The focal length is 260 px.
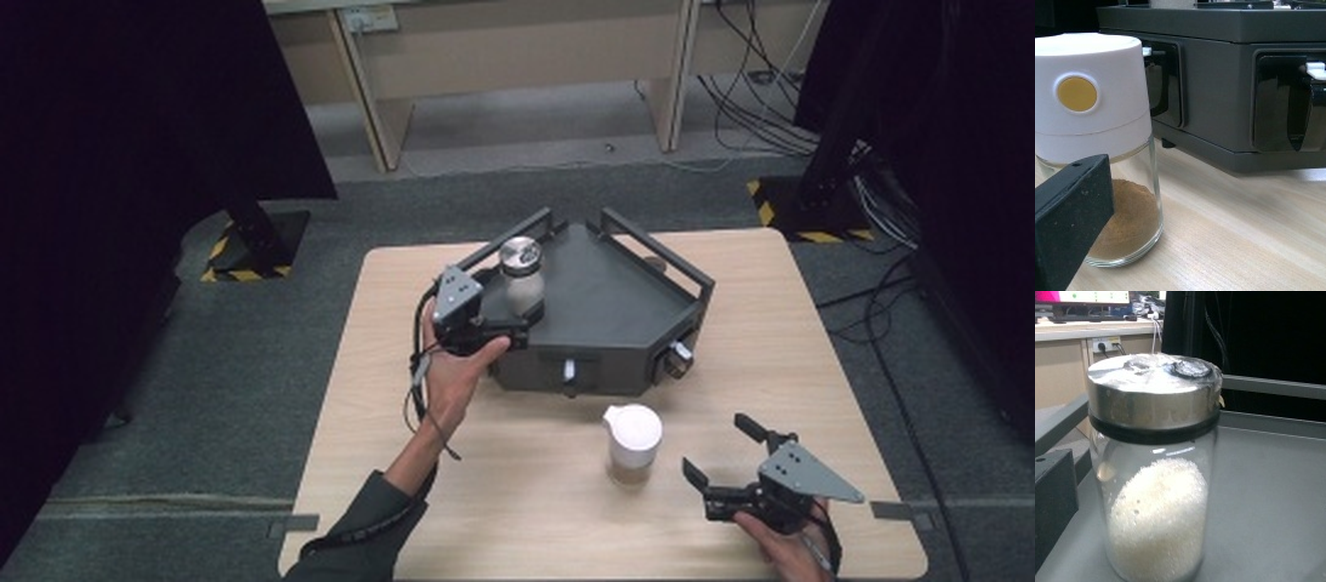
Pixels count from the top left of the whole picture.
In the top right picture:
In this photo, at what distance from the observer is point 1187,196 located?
0.427 feet

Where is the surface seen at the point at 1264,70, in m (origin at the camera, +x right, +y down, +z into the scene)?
(0.035, -0.031, 0.105)

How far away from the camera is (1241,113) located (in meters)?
0.117

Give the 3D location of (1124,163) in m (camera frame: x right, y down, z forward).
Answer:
(-0.016, 0.005, 0.077)

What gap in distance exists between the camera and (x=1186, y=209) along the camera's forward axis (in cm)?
12.2

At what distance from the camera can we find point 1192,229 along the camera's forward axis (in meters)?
0.111

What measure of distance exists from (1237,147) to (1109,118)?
74mm

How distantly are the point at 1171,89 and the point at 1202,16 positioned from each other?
1.74 inches

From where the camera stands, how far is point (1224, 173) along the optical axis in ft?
0.482

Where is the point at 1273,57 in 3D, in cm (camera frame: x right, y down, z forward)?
(3.7, -3.5, 10.2)

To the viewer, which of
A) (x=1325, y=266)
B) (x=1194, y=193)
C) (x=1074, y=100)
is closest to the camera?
(x=1074, y=100)

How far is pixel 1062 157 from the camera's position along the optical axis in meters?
0.073

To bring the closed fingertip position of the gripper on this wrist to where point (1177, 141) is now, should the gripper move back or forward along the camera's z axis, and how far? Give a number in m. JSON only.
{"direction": "forward", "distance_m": 0.056}

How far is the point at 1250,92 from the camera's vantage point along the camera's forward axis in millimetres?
112

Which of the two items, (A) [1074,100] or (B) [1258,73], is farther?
(B) [1258,73]

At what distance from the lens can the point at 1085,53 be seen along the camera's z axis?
0.062 meters

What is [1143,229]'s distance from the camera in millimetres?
92

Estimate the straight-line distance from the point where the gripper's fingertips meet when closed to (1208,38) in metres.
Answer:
0.055

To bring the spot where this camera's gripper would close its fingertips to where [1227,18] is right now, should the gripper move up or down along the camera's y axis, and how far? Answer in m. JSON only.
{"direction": "up", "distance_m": 0.058}

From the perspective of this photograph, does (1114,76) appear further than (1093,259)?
No

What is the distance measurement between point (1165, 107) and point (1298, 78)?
79 mm

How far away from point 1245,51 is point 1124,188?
2.79 inches

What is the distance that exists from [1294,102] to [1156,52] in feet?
0.249

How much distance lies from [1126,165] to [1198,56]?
0.071 m

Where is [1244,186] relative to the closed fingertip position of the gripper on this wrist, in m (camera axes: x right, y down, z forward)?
(0.011, 0.015, 0.025)

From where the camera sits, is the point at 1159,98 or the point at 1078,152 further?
the point at 1159,98

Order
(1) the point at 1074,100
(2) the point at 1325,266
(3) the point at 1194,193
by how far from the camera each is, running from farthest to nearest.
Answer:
(3) the point at 1194,193 > (2) the point at 1325,266 > (1) the point at 1074,100
